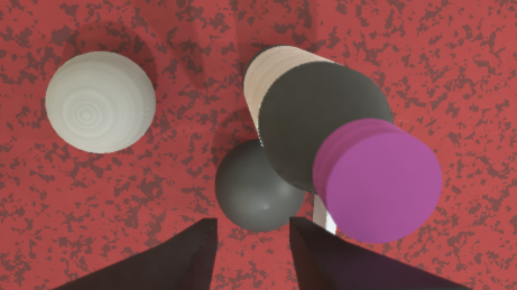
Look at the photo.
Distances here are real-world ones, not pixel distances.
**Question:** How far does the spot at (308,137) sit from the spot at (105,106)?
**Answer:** 11.5 cm

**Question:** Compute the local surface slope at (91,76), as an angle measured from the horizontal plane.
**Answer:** 40 deg

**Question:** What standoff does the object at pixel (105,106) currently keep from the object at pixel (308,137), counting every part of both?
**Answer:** 5.2 cm

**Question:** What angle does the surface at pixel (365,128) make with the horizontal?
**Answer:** 90 deg

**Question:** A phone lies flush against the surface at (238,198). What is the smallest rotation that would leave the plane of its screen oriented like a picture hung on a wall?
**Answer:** 56 deg

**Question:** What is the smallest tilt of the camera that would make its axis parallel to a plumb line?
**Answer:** 21 deg

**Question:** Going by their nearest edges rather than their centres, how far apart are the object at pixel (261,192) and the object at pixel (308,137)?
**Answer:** 0.8 cm

